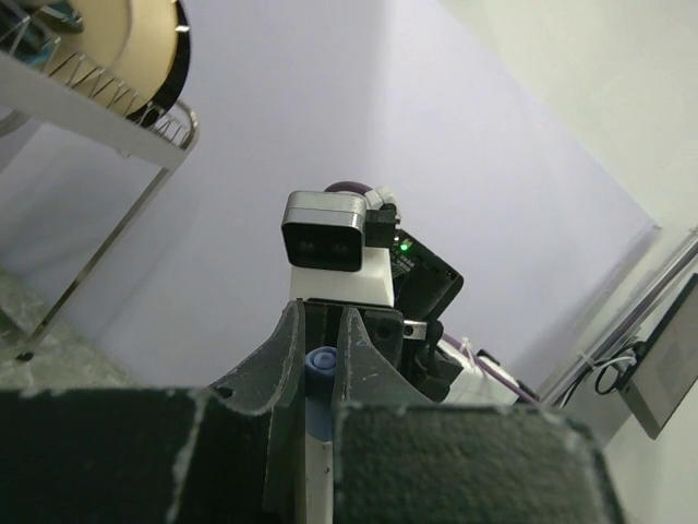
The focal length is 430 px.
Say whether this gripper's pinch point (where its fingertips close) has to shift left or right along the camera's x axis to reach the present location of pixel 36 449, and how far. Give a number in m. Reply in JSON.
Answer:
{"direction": "left", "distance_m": 0.017}

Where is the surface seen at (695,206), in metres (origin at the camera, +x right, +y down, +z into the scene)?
(0.638, -0.106, 0.775)

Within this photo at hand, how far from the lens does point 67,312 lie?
77.3 cm

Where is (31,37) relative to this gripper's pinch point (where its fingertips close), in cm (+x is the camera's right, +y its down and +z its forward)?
(-22.1, -18.0, 15.3)

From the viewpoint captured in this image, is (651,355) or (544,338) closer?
(651,355)

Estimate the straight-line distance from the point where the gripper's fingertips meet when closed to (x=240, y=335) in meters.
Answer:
0.666

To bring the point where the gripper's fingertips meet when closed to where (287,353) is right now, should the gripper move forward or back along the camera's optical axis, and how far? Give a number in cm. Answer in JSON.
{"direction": "back", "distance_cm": 5.1}

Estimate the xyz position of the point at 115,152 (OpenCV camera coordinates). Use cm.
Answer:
(-41.7, -20.2, 75.9)

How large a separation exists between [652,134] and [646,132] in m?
0.013

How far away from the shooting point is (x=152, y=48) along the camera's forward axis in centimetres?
40.8

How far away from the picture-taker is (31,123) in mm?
752

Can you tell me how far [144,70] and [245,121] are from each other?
1.166 feet

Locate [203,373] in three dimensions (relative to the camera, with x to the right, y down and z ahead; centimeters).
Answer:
(-26.5, 20.0, 78.2)

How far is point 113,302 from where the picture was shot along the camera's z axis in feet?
2.542

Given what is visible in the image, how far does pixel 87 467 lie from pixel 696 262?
97.6 cm

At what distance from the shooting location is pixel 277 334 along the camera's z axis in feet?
0.365

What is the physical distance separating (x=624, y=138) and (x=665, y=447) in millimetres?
625

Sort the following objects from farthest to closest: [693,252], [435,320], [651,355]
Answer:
[693,252]
[651,355]
[435,320]

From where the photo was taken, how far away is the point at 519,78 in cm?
76.9

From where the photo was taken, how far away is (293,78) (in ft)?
2.468

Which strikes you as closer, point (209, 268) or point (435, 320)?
point (435, 320)

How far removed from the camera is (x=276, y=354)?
0.098 m

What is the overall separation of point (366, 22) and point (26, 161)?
2.159 ft

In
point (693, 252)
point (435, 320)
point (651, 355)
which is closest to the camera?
point (435, 320)

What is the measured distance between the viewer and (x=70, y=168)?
2.499 ft

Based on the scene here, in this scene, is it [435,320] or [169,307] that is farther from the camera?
[169,307]

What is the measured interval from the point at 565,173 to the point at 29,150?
0.965 meters
